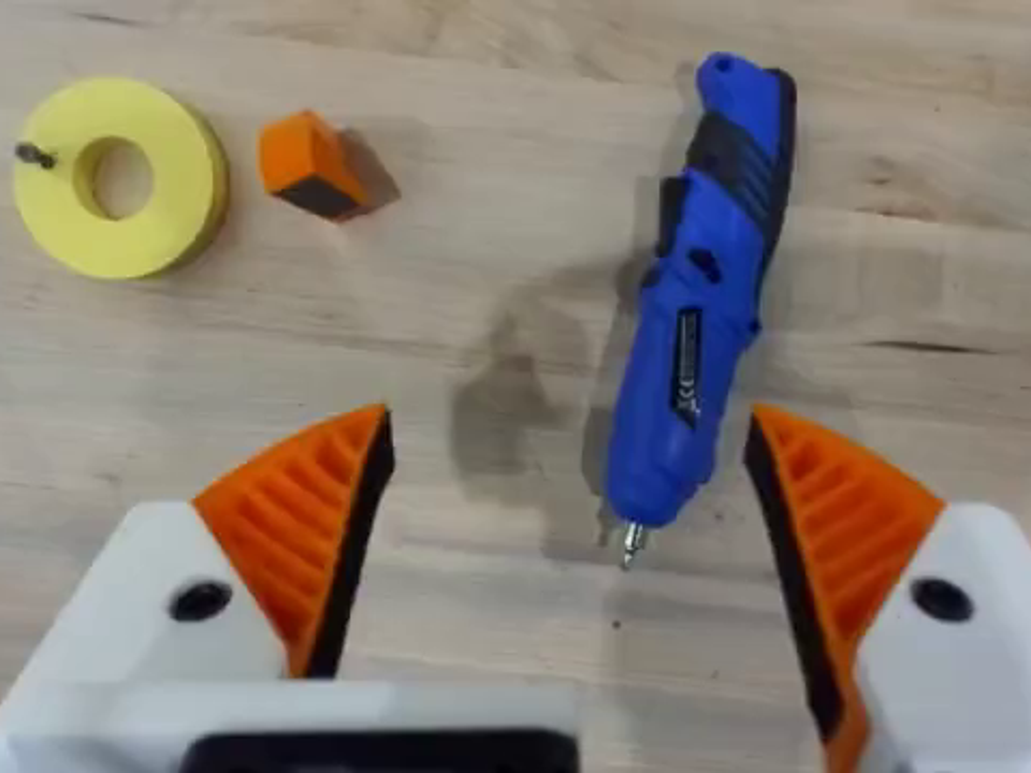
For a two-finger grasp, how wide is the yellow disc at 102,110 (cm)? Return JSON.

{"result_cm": 9.2}

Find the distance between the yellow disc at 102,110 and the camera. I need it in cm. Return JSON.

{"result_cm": 34.6}

